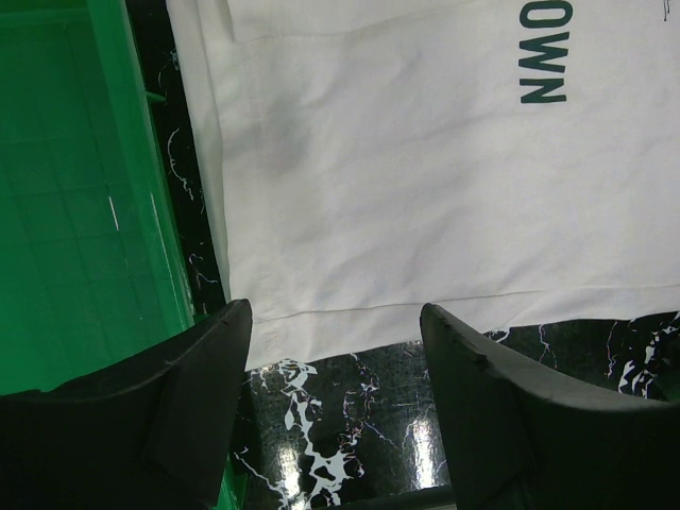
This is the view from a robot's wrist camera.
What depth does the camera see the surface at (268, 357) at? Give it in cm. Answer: Depth: 26.0 centimeters.
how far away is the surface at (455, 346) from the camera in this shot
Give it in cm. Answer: It's 11.0 centimeters away.
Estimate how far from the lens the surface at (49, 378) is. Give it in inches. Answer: The camera is 10.3 inches from the surface at (49, 378).
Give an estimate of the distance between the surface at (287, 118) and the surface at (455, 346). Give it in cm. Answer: Somewhere around 17.1 centimeters.
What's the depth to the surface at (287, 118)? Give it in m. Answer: I'd estimate 0.233 meters.
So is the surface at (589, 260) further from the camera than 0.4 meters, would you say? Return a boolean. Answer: False
